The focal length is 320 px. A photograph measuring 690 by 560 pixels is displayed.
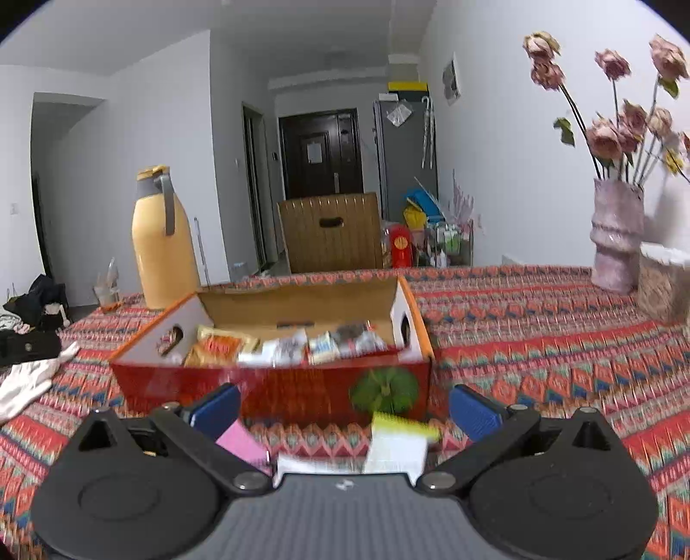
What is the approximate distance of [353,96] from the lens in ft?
12.990

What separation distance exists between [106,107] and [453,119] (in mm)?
3396

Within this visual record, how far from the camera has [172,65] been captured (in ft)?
6.607

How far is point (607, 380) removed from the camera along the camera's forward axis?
270 millimetres

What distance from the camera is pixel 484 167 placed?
5.169ft

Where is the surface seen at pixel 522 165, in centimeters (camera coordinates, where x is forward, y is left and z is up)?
(112.3, -75.8, 62.7)

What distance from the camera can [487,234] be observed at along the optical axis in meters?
1.693

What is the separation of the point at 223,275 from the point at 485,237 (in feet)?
7.394

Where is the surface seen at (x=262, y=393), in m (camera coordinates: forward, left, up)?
(0.264, 0.072, -0.071)

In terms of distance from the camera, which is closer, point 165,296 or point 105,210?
point 165,296

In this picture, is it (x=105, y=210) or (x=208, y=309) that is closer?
(x=208, y=309)

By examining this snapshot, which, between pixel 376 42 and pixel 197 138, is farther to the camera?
pixel 376 42

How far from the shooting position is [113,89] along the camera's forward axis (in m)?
2.055

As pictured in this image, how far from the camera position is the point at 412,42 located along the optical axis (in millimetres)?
2433

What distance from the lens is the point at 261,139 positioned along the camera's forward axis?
142.13 inches

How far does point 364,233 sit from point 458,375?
38.27 inches

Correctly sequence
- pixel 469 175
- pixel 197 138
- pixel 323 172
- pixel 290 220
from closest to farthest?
pixel 290 220
pixel 469 175
pixel 197 138
pixel 323 172

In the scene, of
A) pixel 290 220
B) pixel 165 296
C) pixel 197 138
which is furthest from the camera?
pixel 197 138

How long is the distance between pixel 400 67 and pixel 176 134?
8.399ft

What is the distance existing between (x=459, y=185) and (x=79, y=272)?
13.526ft

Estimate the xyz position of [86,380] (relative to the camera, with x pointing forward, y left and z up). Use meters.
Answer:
(0.355, 0.390, -0.104)

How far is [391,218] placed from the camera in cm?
297.4

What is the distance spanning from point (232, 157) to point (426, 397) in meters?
3.245
